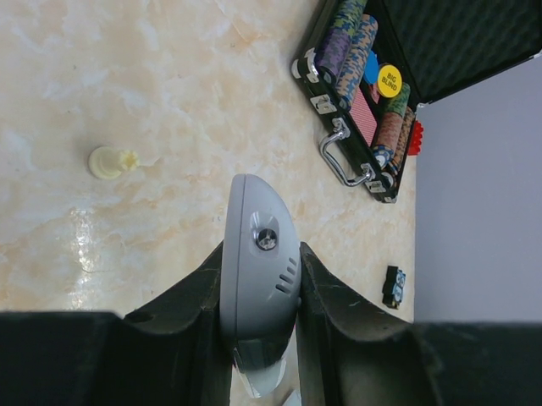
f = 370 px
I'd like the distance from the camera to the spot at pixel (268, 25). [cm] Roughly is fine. 41
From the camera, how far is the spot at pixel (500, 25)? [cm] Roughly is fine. 57
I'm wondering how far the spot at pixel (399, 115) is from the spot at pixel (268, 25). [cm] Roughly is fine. 28
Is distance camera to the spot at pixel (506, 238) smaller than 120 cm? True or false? true
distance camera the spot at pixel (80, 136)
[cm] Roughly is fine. 25
